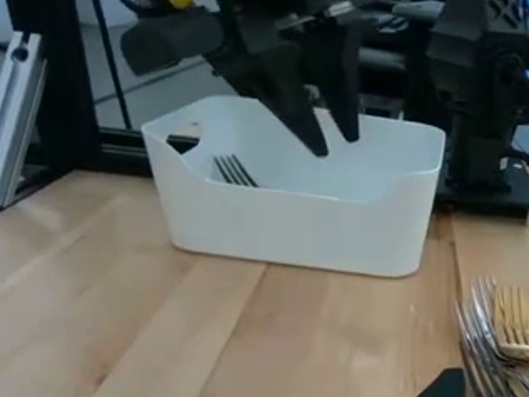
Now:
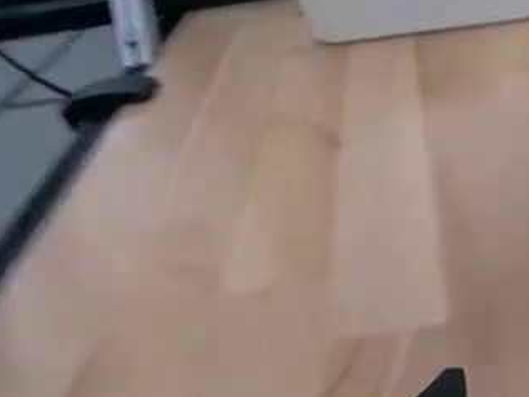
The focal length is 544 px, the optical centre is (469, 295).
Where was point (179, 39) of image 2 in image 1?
[40, 198]
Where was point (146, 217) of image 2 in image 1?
out of view
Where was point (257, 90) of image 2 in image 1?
[72, 282]
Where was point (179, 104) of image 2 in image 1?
out of view
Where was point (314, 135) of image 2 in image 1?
[88, 357]
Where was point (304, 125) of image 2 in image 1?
[87, 341]
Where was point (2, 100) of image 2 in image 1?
out of view
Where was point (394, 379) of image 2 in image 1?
out of view
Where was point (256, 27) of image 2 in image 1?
[128, 206]
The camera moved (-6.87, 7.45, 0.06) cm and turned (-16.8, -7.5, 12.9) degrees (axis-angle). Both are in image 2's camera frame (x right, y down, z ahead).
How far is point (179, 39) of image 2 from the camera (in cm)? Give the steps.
In image 1: (40, 198)
Lens distortion: too large to triangulate
Depth ≈ 43.3 cm
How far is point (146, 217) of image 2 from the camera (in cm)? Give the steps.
In image 1: out of view, so can't triangulate
Depth ≈ 26.1 cm
